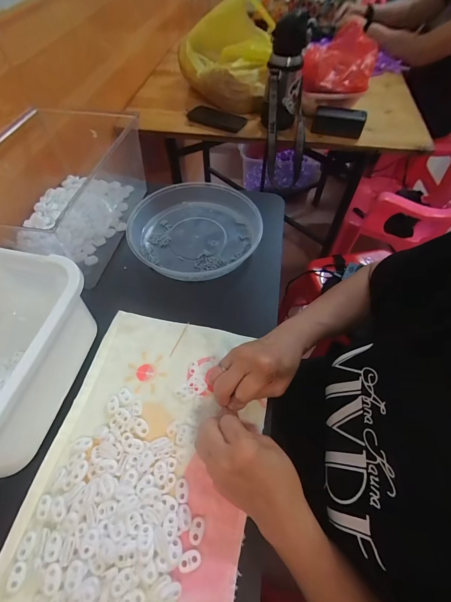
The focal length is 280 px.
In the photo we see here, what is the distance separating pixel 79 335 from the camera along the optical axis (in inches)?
15.16

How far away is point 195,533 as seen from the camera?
0.285m

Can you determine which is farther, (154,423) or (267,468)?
(154,423)

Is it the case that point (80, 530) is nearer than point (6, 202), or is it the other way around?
point (80, 530)

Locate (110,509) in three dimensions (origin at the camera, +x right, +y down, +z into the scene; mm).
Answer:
(-118, 214, 289)

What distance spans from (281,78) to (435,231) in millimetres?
881

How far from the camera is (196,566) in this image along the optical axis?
0.890 ft

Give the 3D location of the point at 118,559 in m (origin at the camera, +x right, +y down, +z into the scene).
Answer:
(-0.103, 0.247, 0.268)

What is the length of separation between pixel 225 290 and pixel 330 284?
1.355ft

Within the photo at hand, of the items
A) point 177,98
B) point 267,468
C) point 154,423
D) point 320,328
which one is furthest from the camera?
point 177,98

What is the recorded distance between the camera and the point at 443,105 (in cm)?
119.0

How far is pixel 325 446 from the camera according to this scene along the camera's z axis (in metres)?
0.467

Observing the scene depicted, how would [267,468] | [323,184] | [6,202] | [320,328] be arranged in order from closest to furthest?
[267,468] → [320,328] → [6,202] → [323,184]

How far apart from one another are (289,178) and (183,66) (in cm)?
104.4

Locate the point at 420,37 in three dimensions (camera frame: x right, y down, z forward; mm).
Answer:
(717, -970, 1034)

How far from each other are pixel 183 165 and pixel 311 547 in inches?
57.97

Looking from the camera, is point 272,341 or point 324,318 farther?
point 324,318

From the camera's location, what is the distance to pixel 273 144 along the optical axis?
0.775 m

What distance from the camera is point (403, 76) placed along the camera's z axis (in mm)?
1071

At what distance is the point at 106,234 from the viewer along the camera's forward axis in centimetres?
52.6

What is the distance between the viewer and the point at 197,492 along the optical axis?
30.8 cm

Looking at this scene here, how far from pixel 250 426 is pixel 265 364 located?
8.9cm

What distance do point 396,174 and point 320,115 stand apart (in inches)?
31.66
